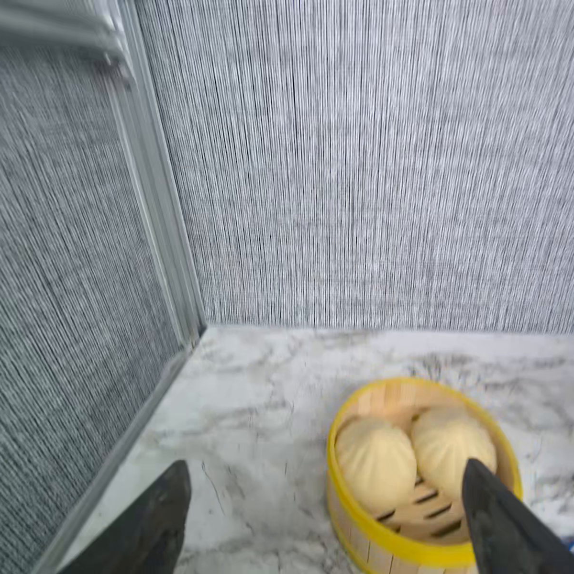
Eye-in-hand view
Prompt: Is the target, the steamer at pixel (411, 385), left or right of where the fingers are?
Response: right

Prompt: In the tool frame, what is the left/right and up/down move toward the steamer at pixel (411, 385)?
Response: right by 3.8 in / down by 5.7 in

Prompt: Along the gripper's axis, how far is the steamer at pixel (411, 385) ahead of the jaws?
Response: 7.8 in

